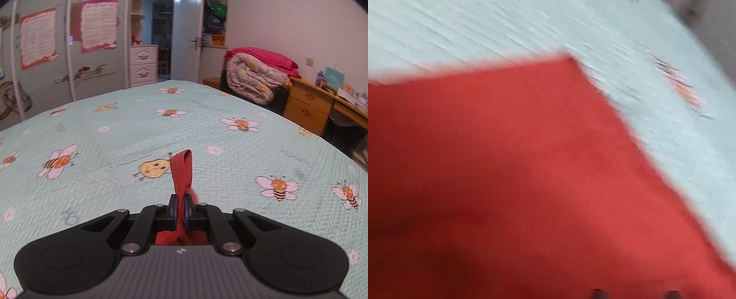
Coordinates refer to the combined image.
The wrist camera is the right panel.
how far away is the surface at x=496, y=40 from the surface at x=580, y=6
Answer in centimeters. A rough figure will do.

21 cm

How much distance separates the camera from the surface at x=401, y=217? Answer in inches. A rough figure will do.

7 in

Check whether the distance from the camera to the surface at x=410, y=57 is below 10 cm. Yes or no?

No

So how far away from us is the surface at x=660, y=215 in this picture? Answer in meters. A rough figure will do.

0.26 m

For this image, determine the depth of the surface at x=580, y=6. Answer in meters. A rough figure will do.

0.51 m

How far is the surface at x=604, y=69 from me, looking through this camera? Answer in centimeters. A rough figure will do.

40 cm

